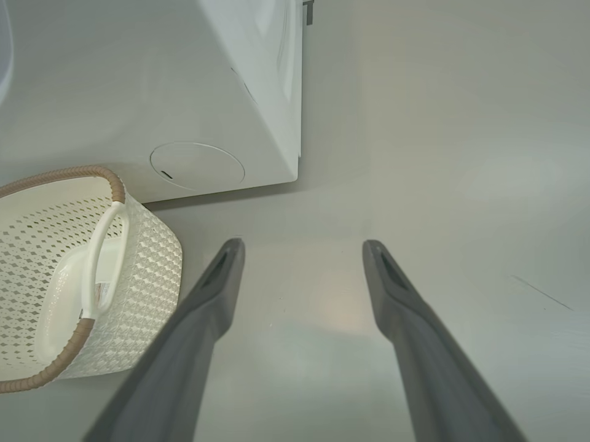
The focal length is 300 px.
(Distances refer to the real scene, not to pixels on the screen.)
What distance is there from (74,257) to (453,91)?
1.993 ft

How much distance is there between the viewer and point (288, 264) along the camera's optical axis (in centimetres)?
36.7

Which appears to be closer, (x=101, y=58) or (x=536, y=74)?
(x=101, y=58)

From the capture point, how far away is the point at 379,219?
361 millimetres

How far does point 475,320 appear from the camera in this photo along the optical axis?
0.296m

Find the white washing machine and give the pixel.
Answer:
(260, 93)

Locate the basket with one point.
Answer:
(137,258)

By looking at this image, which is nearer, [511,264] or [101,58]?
[101,58]

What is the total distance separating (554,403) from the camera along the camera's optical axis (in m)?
0.254

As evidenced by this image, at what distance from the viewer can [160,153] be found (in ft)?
1.048

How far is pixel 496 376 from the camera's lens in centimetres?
27.4

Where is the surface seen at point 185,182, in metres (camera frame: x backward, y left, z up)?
(-0.375, 0.138, 0.050)

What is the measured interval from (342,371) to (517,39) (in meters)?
0.504

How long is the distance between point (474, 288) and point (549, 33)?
0.389m

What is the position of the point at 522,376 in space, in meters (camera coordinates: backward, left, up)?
(-0.268, -0.205, -0.140)

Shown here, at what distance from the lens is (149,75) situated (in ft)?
0.756

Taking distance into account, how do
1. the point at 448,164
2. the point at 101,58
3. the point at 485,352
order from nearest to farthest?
the point at 101,58 < the point at 485,352 < the point at 448,164

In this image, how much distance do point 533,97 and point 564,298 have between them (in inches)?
9.95

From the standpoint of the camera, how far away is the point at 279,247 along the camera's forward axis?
38.1cm
